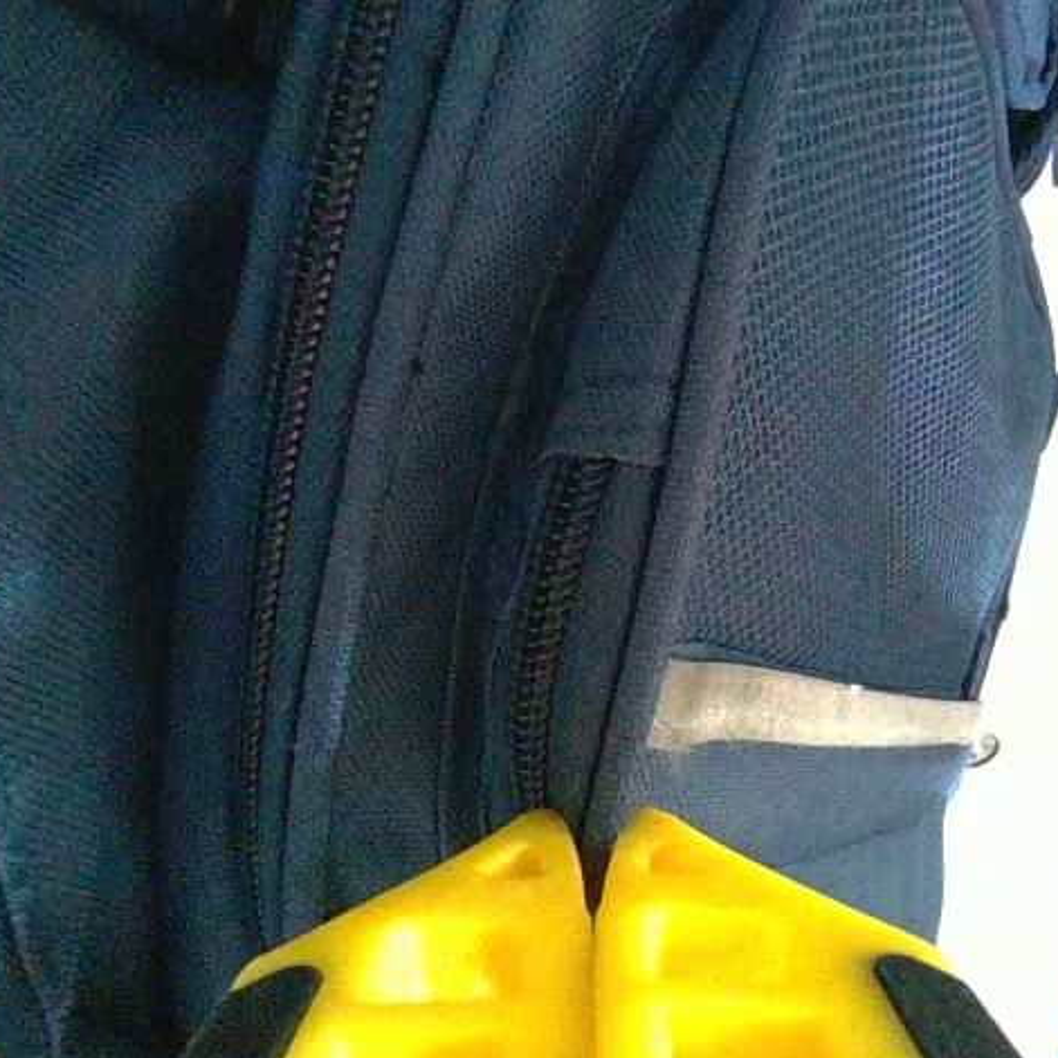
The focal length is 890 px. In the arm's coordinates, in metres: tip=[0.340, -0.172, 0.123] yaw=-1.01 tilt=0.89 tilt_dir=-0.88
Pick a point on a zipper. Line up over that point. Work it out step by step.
Zipper: pixel (369, 34)
Where the gripper would land: (413, 757)
Offset right in the image: about 0.004 m
Offset up in the image: about 0.081 m
Image right, in the arm's axes = (cos(yaw), sin(yaw)) = (cos(-1.01), sin(-1.01)) = (0.532, -0.847)
Image up, in the arm's axes = (-sin(yaw), cos(yaw)) = (0.847, 0.532)
Move = offset right * image right + offset up * image up = 0.004 * (0.532, -0.847) + 0.081 * (0.847, 0.532) = (0.071, 0.040) m
Target = tip + move = (0.340, -0.172) + (0.071, 0.040) = (0.411, -0.132) m
Length of the move = sqrt(0.071^2 + 0.040^2) = 0.081 m
Already lined up (within 0.02 m)? 0.081 >= 0.02, so no
